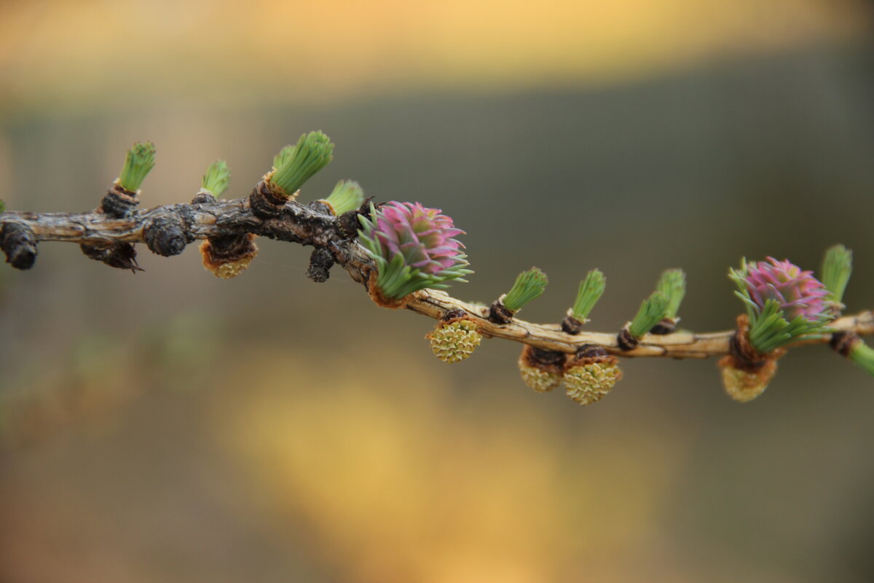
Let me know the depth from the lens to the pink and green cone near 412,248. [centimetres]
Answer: ~8.4 cm
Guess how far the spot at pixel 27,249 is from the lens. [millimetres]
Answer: ~79 mm
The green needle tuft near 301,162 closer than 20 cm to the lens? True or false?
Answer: True
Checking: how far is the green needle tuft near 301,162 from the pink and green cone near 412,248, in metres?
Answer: ~0.016 m
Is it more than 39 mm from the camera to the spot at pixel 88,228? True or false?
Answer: True
